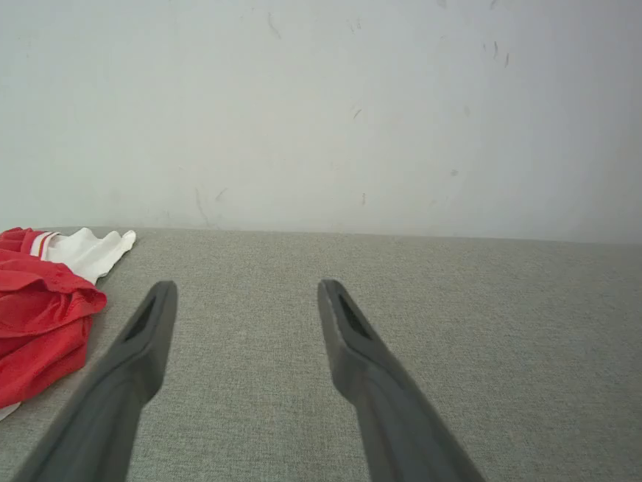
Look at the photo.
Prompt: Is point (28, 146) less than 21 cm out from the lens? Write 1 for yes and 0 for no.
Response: 0

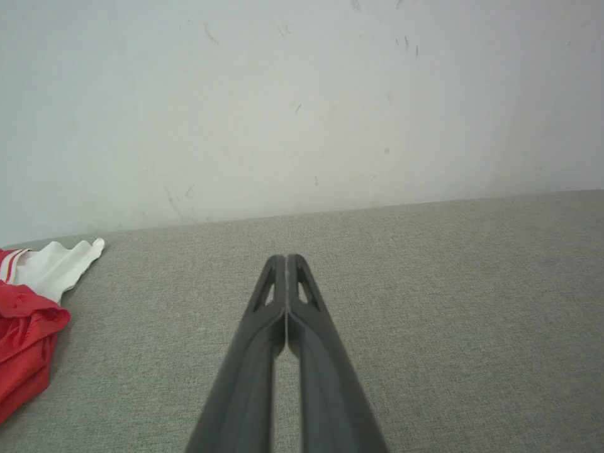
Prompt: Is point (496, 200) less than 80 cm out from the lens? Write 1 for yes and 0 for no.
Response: 1

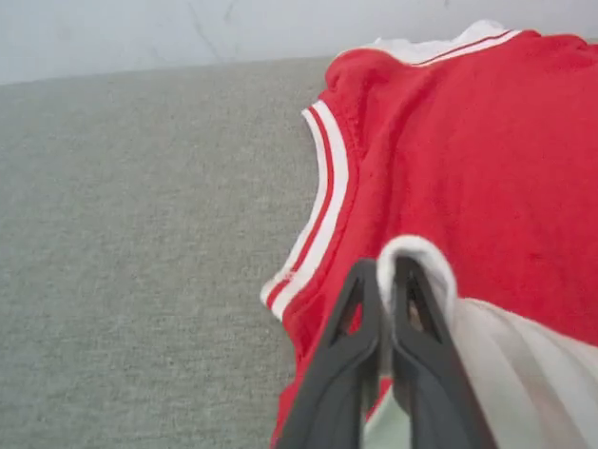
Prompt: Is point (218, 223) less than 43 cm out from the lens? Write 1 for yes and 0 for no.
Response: 1

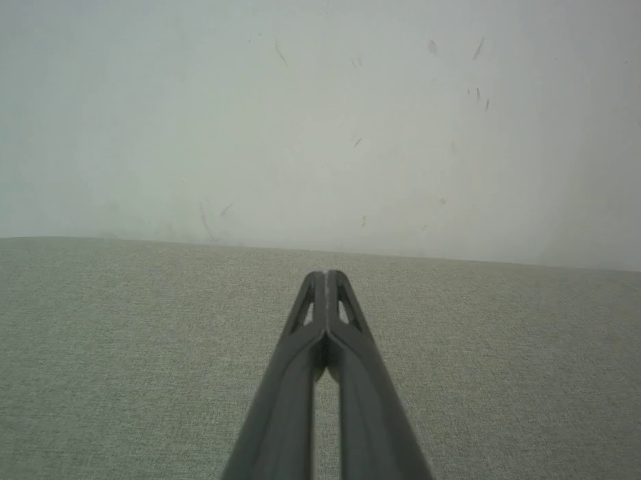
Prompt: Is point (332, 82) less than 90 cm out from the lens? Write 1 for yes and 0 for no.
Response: 1

